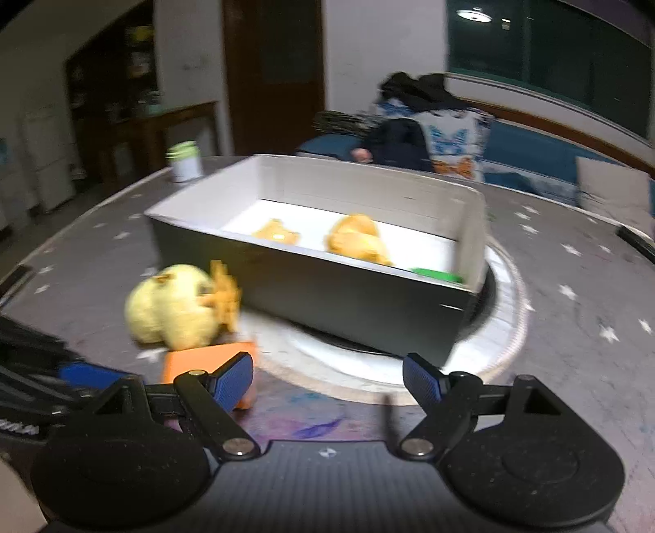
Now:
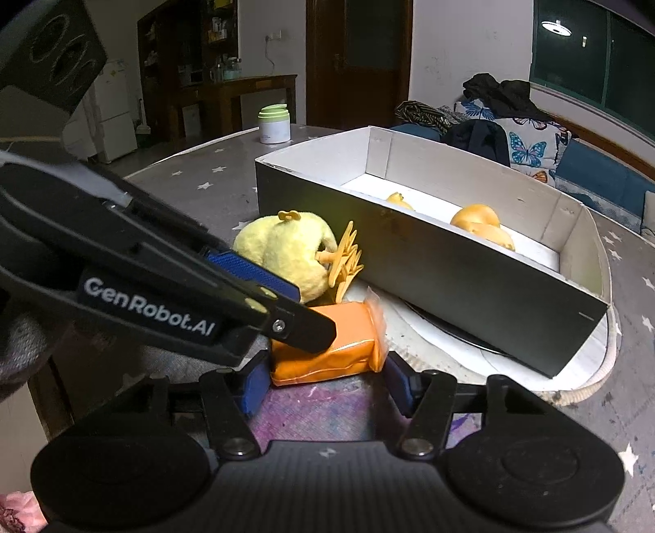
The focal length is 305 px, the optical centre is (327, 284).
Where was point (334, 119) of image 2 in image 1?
[258, 137]
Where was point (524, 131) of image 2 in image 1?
[442, 122]
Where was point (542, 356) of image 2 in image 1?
[421, 350]
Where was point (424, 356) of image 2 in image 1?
[298, 368]
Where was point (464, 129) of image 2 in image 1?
[380, 131]
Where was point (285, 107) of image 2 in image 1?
[194, 143]
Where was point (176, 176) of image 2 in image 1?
[97, 229]
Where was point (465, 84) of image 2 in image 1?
[381, 86]
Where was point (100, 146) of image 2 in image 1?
[39, 196]
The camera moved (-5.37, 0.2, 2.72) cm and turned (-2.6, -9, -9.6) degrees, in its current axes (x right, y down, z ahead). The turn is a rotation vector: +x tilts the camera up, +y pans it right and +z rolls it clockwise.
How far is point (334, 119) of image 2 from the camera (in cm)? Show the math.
Match in image 1: (258, 137)
Lens distortion: too large to triangulate
Estimated depth: about 232.6 cm
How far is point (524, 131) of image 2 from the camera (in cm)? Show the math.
Match in image 1: (442, 122)
Lens distortion: too large to triangulate
Estimated depth: about 114.7 cm
